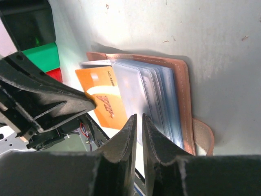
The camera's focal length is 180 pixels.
Query: How much is the distance from the thin orange card at pixel (102, 94) to point (258, 40)?
Result: 16.1cm
Query: Can you tell me whether the thin orange card at pixel (102, 94) or point (19, 35) is closer to the camera?
Result: the thin orange card at pixel (102, 94)
Query: Is it point (153, 43) or point (56, 90) that's farther from the camera?
Result: point (56, 90)
Query: Distance from camera to point (208, 85): does it exceed 6cm?
Result: yes
Query: depth of point (16, 17)
Result: 29.6cm
Query: How far is point (258, 40) from me, looking through this camera?
Result: 6.5cm
Query: How far from point (19, 35) is point (16, 17)?
Result: 4.3cm
